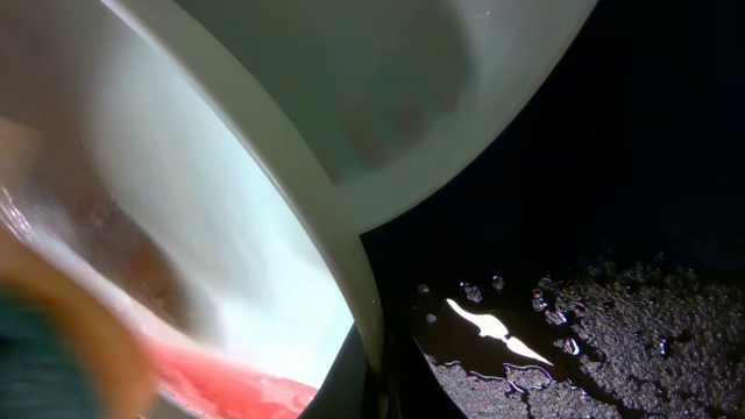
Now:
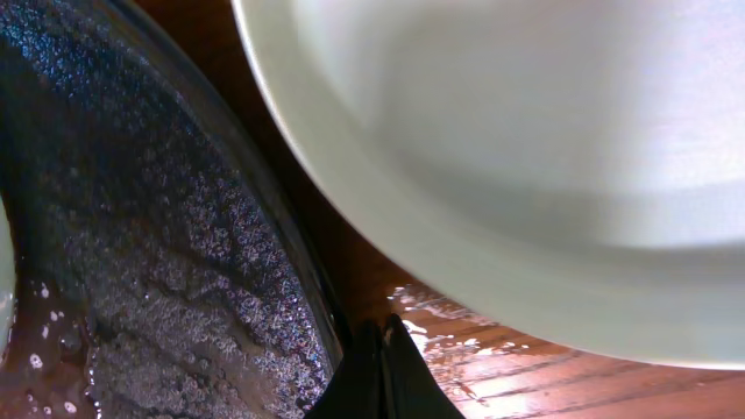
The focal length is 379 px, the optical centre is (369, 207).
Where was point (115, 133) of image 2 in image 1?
out of view
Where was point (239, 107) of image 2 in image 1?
out of view
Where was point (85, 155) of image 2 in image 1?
out of view
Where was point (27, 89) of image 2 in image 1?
out of view
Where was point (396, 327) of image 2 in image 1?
on the gripper
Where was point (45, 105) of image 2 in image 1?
out of view
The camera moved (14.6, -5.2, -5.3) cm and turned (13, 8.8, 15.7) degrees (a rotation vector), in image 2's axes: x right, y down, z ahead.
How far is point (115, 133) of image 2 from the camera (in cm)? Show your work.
Match in image 1: out of view, so can't triangulate
Depth by eye ≈ 11.9 cm
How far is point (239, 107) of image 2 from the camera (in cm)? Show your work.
Match in image 1: out of view, so can't triangulate
Depth by eye ≈ 11.5 cm
